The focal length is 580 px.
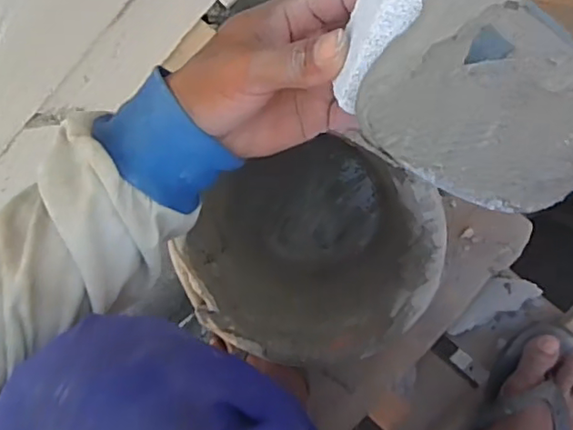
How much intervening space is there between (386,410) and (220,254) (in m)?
0.294

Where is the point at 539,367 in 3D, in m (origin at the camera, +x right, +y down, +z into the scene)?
(0.256, 0.154, 0.579)

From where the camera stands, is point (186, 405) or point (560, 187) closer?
point (186, 405)

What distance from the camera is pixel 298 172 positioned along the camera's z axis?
68.4 centimetres

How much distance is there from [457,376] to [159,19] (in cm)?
53.2

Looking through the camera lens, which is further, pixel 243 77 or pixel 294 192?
pixel 294 192

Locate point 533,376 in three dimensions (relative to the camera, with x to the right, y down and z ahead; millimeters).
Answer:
(248, 163, 577)

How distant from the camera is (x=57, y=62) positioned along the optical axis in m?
0.550

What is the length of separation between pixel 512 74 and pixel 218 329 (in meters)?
0.377

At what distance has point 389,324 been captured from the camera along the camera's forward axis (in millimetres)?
553

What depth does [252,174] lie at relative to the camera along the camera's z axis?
0.684 metres

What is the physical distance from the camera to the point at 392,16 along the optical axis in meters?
0.241

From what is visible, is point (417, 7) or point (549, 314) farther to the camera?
point (549, 314)

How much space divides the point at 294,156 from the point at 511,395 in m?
0.346

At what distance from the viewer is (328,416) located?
0.670 meters

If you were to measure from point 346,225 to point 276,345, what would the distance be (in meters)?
0.176

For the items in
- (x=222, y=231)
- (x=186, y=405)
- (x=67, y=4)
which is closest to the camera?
(x=186, y=405)

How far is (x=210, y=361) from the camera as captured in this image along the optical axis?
31.5cm

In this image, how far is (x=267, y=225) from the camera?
68.8 centimetres

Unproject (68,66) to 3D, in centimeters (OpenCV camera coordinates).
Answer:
(-21.0, -14.3, 56.9)

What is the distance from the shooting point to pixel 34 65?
528 millimetres

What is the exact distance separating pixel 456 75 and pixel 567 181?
103mm

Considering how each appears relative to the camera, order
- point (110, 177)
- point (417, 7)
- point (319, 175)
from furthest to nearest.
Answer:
point (319, 175), point (110, 177), point (417, 7)
